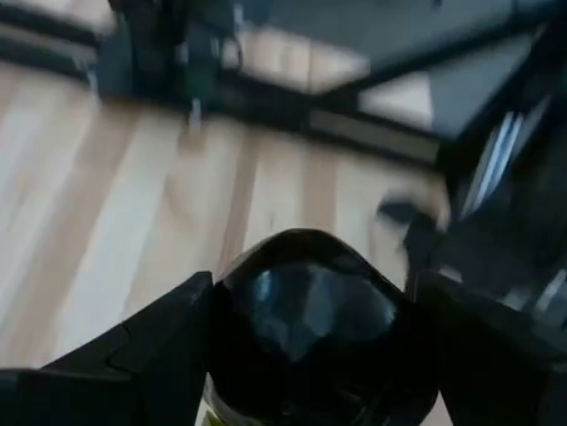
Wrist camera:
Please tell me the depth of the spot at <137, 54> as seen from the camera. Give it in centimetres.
41.3cm
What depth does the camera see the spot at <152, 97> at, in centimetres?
42.6cm
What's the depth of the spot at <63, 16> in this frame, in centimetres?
45.5cm
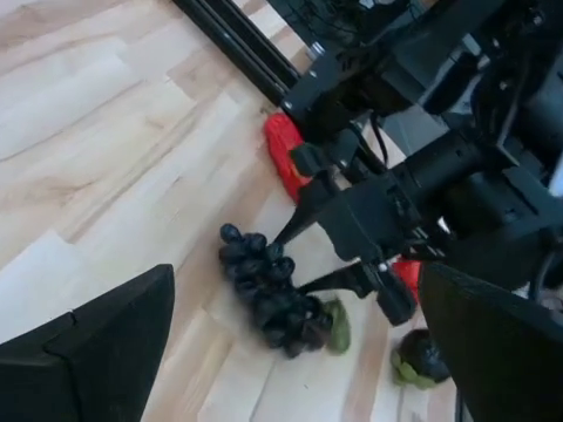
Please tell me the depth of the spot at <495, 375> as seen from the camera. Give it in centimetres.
7.8cm
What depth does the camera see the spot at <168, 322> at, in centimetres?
9.8cm
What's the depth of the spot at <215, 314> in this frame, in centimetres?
33.0cm
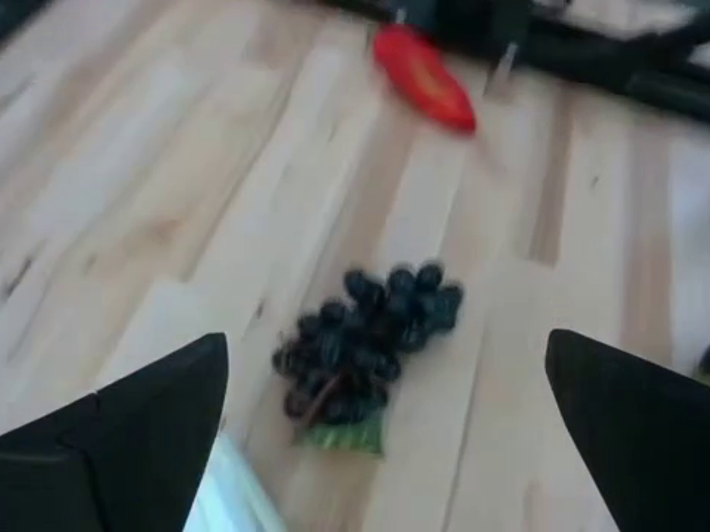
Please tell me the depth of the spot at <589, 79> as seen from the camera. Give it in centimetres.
46.3cm
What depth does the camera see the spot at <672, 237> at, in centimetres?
39.2cm
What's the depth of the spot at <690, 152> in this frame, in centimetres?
44.6cm
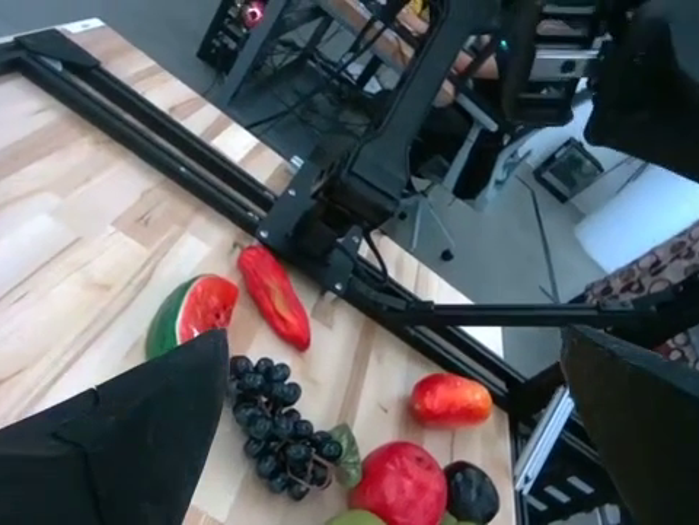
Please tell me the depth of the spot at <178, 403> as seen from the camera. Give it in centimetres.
8.1cm
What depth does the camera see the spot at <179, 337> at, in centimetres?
37.8cm
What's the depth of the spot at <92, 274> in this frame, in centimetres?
40.8cm
